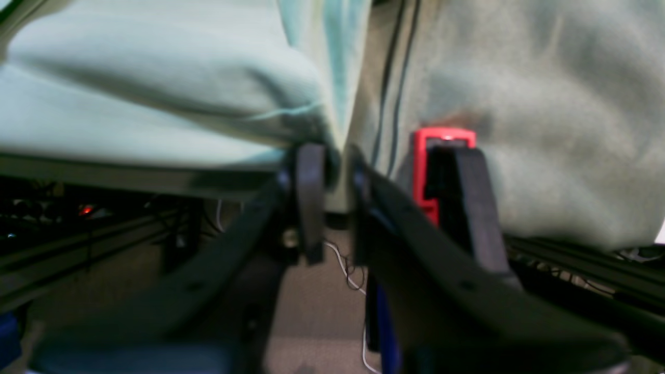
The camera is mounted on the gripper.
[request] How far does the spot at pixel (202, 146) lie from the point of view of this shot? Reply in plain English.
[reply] The estimated depth of the spot at pixel (202, 146) from the camera is 115 millimeters.
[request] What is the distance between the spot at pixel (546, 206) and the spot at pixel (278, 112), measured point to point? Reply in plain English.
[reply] The distance of the spot at pixel (546, 206) from the spot at pixel (278, 112) is about 144 millimeters.
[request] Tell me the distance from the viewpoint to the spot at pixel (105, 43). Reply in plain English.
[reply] From the viewpoint of this photo, the spot at pixel (105, 43) is 102 millimeters away.
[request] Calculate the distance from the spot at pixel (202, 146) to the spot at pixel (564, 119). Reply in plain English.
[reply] The Euclidean distance from the spot at pixel (202, 146) to the spot at pixel (564, 119) measures 178 millimeters.
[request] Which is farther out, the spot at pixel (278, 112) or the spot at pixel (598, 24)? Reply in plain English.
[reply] Of the spot at pixel (278, 112) and the spot at pixel (598, 24), the one farther from the camera is the spot at pixel (598, 24).
